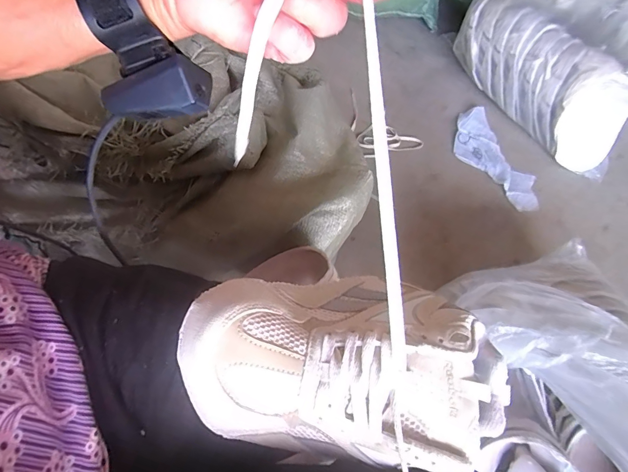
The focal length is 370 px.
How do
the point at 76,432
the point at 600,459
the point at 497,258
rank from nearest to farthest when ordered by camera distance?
the point at 76,432, the point at 600,459, the point at 497,258

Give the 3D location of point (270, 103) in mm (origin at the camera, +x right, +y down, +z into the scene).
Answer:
(-78, -238, 673)

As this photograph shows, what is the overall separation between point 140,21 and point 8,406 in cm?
22.3

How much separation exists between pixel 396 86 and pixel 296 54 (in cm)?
90.5

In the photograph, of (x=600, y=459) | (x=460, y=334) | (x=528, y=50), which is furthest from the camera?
(x=528, y=50)

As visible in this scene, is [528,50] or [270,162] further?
[528,50]

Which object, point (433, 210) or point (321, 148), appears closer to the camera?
point (321, 148)

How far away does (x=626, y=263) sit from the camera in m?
0.745

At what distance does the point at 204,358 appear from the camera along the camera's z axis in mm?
221

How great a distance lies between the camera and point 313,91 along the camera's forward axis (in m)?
0.623

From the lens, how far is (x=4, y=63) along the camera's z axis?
0.241 meters

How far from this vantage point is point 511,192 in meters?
0.799

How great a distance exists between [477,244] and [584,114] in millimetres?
343

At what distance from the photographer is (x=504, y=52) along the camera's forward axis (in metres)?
0.851

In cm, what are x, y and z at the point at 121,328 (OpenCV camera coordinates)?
(-12.4, 6.0, 24.1)

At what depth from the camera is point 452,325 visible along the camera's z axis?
0.265 meters

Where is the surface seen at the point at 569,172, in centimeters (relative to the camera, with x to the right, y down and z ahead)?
(57.7, -14.3, 84.3)

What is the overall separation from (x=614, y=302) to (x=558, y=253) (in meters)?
0.133

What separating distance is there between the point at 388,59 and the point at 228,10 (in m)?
0.975

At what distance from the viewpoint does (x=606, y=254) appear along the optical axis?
0.760m

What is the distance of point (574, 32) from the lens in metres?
0.763

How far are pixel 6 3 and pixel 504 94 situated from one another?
95.5cm
